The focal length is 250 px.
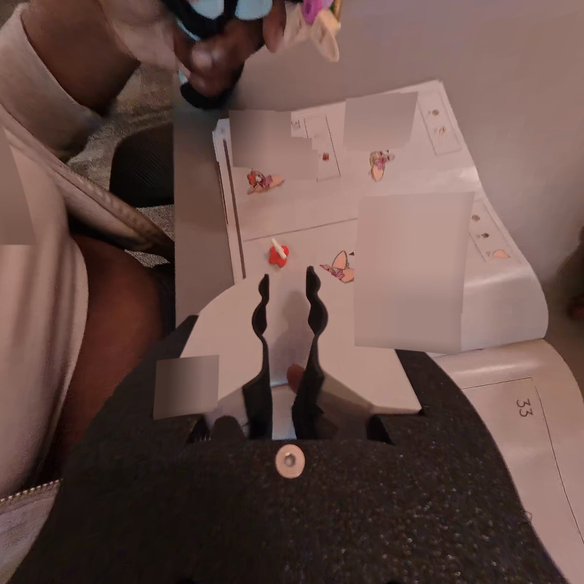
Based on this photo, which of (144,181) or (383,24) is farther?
(144,181)

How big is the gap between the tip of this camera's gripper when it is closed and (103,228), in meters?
0.23

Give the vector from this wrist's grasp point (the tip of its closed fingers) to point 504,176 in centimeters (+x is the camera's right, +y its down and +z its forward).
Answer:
(14.6, -6.9, 2.4)

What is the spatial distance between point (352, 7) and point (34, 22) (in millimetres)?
246

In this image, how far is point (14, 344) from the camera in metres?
0.12

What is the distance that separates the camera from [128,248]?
0.29m

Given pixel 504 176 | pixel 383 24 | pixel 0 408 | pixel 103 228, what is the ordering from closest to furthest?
pixel 0 408
pixel 504 176
pixel 383 24
pixel 103 228

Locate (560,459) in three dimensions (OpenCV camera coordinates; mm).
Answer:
(141, 88, 128)

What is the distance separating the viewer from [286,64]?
0.678ft

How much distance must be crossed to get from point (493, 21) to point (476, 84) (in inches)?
2.53

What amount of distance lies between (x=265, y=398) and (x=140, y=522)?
0.04 meters

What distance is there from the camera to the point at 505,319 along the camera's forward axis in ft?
0.47

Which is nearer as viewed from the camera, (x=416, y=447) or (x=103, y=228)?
(x=416, y=447)

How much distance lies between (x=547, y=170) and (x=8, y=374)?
12.99 inches

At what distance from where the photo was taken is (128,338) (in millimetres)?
174

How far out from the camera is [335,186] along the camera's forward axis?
0.18 metres

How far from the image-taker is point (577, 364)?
138 millimetres

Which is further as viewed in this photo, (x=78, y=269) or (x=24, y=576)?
(x=78, y=269)

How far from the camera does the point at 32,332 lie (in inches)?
5.02

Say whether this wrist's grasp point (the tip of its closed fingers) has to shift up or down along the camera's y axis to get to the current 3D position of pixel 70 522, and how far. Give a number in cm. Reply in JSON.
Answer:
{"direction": "down", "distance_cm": 5.2}

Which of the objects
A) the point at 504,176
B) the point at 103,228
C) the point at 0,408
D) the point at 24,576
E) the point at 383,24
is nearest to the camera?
the point at 24,576

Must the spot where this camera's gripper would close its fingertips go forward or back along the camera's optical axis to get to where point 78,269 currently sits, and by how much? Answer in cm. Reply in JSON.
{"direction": "forward", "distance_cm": 3.4}

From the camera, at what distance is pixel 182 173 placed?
0.633ft

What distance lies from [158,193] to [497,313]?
0.30 metres

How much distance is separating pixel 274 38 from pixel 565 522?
29.7cm

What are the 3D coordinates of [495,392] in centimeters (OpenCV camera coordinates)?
(11.3, 5.6, 13.6)

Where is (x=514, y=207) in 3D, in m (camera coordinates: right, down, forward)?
(0.147, -0.056, 0.162)
